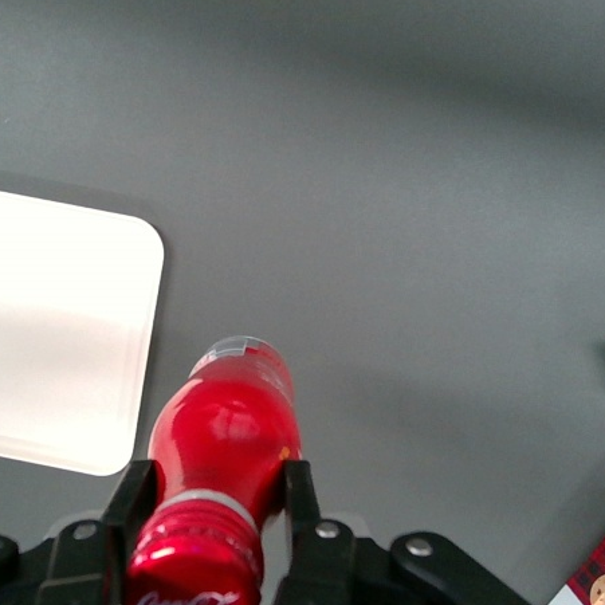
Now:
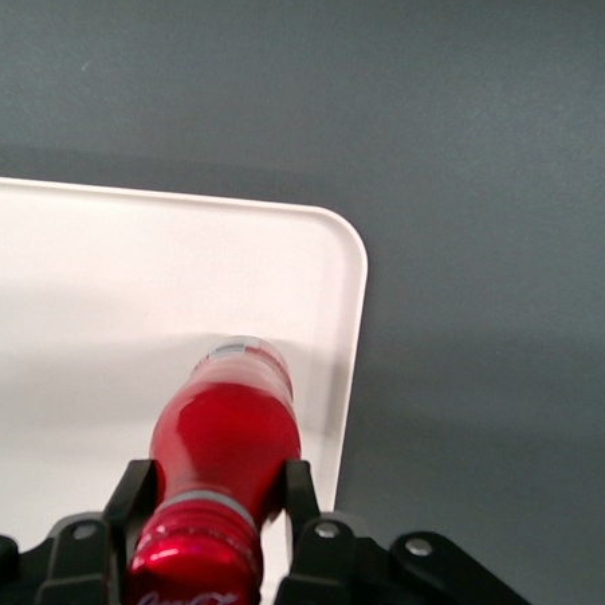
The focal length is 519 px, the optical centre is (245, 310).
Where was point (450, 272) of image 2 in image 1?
[218, 267]
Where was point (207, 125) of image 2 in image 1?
[74, 163]
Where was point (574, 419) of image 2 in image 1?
[296, 368]
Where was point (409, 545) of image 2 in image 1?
on the gripper
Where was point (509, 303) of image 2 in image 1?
[254, 290]
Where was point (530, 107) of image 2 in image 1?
[268, 171]
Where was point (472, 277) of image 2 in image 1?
[232, 271]
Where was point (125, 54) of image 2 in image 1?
[27, 116]
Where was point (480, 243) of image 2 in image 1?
[237, 250]
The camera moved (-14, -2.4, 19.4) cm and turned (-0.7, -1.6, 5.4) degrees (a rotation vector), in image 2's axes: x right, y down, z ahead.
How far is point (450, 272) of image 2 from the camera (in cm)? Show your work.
Match in image 1: (218, 267)
Lens distortion: small
With the camera's turn undone = (218, 267) rotated by (0.7, 1.6, -5.4) degrees = (228, 263)
Shift in x = 228 - 450 = -222 px
Pixels from centre = 228 - 245 = -17 px
Depth = (focal length * move right - pixels from centre * move ahead) / shift = (519 * (-14) - (-17) * 19.4) / (-222) = (-7266 - (-329.8)) / (-222) = -6936.2 / (-222) = 31.2 cm
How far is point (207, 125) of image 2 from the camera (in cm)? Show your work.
Match in image 1: (74, 163)
Lens distortion: small
With the camera's turn undone = (74, 163) rotated by (0.7, 1.6, -5.4) degrees = (76, 174)
Shift in x = 76 - 207 = -131 px
Pixels from centre = 76 - 245 = -169 px
Depth = (focal length * move right - pixels from centre * move ahead) / shift = (519 * (-14) - (-169) * 19.4) / (-131) = (-7266 - (-3278.6)) / (-131) = -3987.4 / (-131) = 30.4 cm
